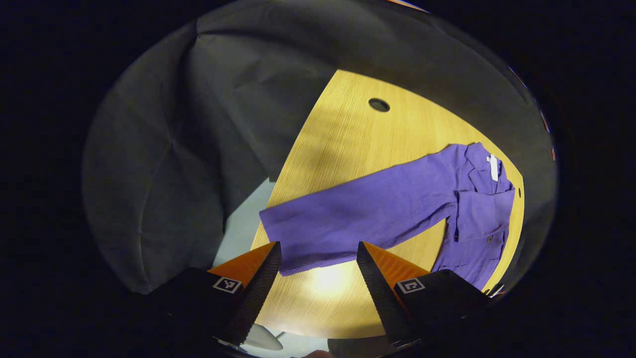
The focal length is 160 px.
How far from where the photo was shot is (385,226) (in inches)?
9.18

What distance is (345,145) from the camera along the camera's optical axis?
11.05 inches

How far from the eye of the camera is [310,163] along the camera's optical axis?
0.27 m

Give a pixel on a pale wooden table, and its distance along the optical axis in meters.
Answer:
(348, 129), 0.292 meters

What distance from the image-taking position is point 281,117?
1.796 feet

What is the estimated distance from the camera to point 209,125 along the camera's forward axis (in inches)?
17.65

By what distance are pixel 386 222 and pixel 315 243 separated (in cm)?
12.1

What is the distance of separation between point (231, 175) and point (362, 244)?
0.69 metres

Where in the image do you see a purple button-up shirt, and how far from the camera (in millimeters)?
(397, 209), 243 millimeters

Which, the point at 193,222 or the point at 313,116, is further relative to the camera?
the point at 193,222

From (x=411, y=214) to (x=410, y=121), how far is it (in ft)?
0.81

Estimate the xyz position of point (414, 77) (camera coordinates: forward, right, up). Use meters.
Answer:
(0.270, 0.259, 0.322)

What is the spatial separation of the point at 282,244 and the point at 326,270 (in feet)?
0.27

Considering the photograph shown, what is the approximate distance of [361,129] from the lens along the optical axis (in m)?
0.29

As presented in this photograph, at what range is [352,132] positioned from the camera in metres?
0.29

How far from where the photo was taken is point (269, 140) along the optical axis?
0.62 meters

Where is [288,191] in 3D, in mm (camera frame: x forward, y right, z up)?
(252, -46, -15)

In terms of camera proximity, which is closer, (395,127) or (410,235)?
(410,235)

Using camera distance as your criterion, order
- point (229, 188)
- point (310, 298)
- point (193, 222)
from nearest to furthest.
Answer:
point (310, 298), point (193, 222), point (229, 188)
